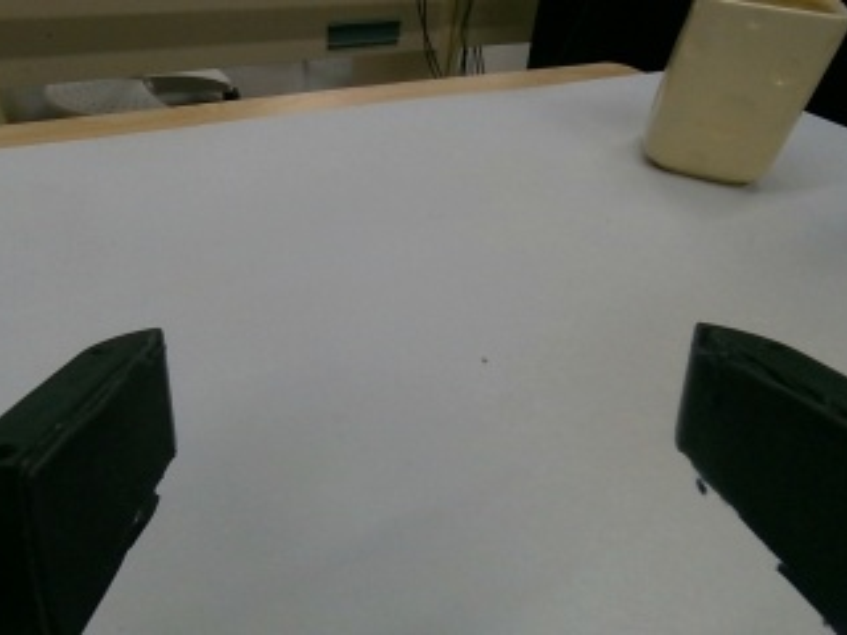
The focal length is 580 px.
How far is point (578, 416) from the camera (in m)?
0.228
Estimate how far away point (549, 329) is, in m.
0.269
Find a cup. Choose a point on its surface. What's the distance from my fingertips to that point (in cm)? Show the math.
Where the fingertips would meet: at (412, 355), depth ≈ 11.4 cm
Cup: at (758, 46), depth ≈ 34.1 cm
Forward = object depth - fingertip depth = 34.1 - 11.4 = 22.7 cm
Right of the fingertips ≈ 22.7 cm
Down from the fingertips ≈ -17.0 cm
Distance = √(forward² + right² + down²) = √(22.7² + 22.7² + (-17.0)²) = 36.3 cm
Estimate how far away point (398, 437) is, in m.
0.216
